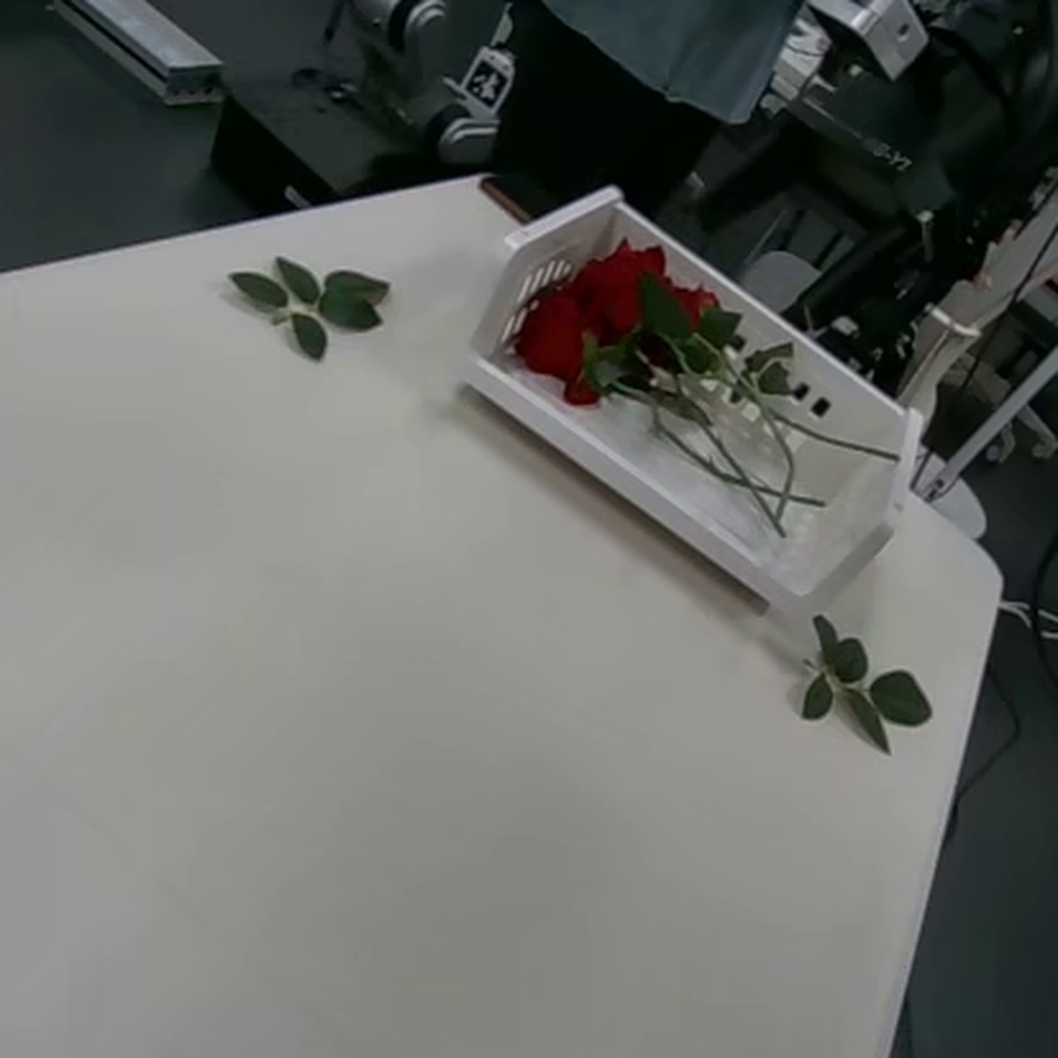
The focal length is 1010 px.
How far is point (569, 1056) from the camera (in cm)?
48.0
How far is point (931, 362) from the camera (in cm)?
172.4
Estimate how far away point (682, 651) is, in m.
0.73
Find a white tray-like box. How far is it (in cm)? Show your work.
Position in the image: (862, 503)
Opposite edges: (504, 259), (884, 541)
Span in pixels = sqrt((884 - 504)^2 + (541 - 259)^2) = 473 px
True span: about 36.0 cm
Depth = focal length * true span / span in pixels = 1010 * 36.0 / 473 = 76.9 cm
